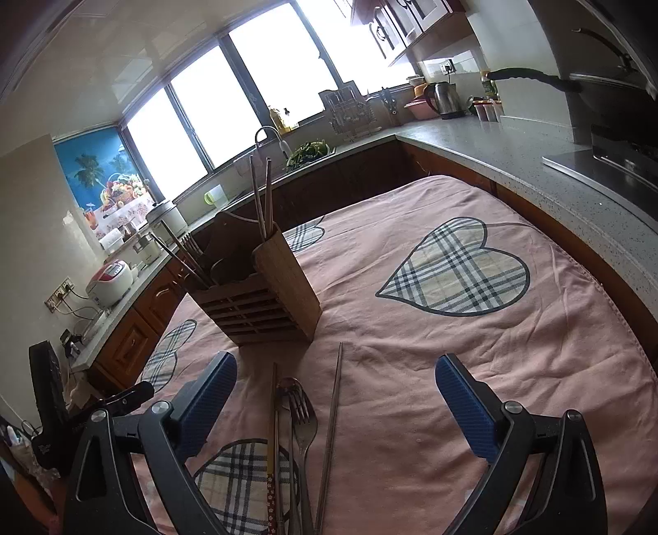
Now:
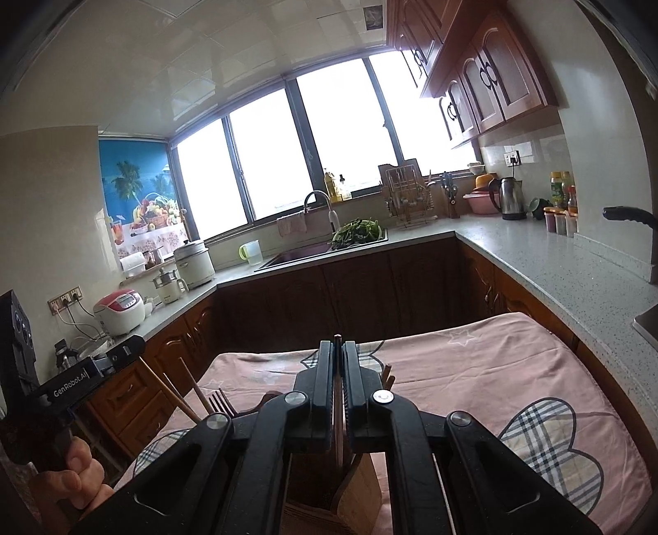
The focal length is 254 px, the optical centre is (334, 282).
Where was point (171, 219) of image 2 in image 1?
[136, 191]
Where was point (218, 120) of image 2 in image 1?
[161, 90]
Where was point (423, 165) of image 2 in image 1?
[362, 87]
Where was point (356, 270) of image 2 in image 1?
[311, 185]
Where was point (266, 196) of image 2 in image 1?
[221, 145]
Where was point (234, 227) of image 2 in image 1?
[196, 181]
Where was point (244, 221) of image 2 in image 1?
[204, 173]
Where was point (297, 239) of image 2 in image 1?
[255, 174]
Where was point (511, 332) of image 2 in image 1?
[430, 186]
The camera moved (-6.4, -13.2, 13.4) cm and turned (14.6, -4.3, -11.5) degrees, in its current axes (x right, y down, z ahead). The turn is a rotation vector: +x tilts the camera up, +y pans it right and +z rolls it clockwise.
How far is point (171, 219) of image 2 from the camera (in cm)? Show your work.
In image 1: (136, 191)
Lens distortion: too large to triangulate
Depth by eye ≈ 196.7 cm
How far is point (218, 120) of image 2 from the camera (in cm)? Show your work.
In image 1: (161, 90)
Lens distortion: too large to triangulate
Depth by eye ≈ 184.3 cm
